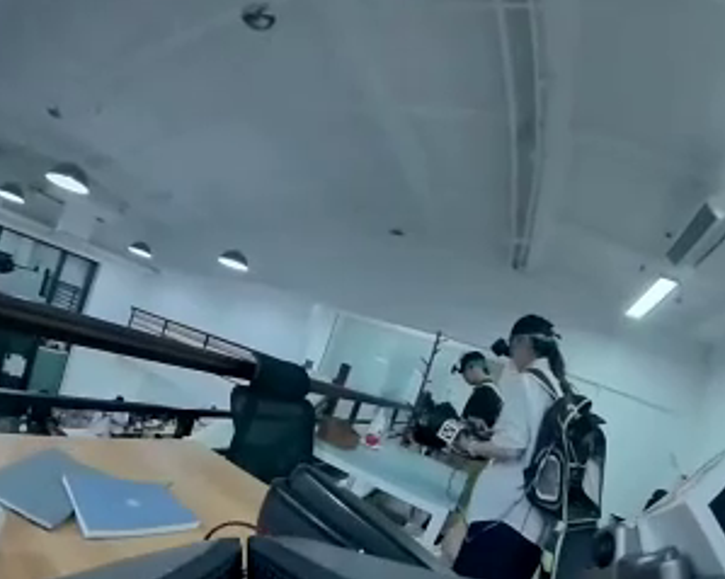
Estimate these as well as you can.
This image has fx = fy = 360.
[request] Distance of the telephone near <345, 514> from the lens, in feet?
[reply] 0.5 ft
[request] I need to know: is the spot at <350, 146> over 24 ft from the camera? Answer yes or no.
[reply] no
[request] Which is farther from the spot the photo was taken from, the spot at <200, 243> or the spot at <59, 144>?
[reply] the spot at <200, 243>
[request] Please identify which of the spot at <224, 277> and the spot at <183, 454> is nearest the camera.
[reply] the spot at <183, 454>
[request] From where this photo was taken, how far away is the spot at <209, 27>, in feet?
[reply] 8.2 ft
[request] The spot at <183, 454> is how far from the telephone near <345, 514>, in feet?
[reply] 2.8 ft
